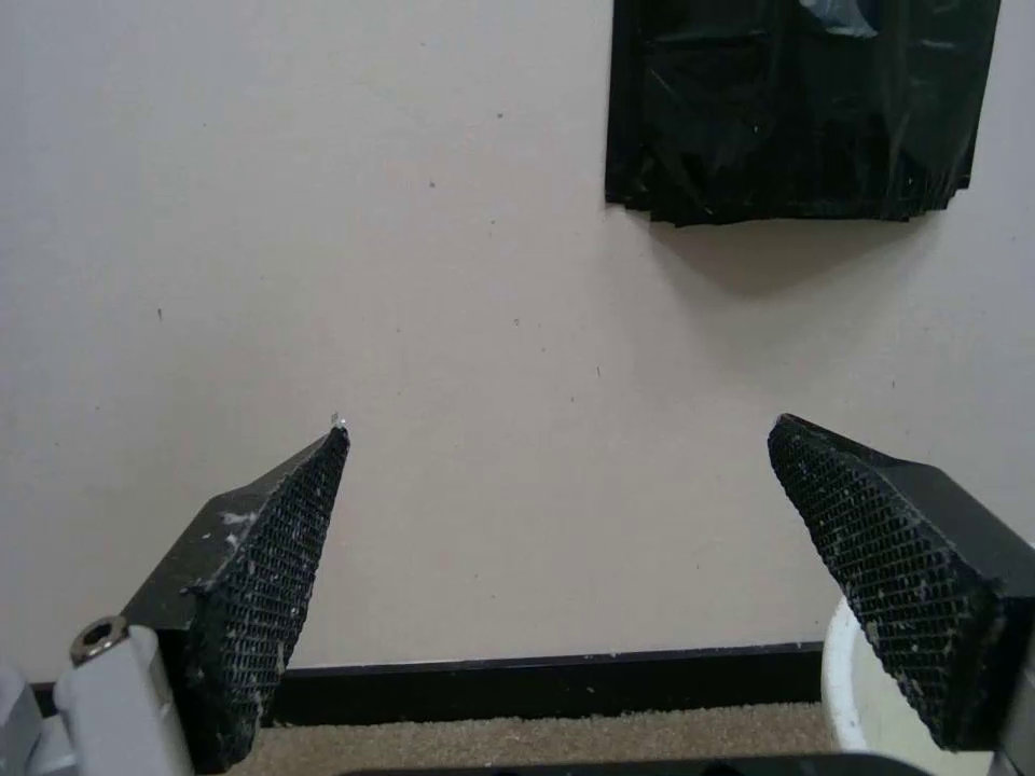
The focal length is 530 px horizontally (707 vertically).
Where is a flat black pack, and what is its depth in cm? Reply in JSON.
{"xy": [799, 108], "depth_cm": 40.3}
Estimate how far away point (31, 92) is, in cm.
44.4
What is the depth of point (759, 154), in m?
0.421
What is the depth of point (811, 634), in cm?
56.3
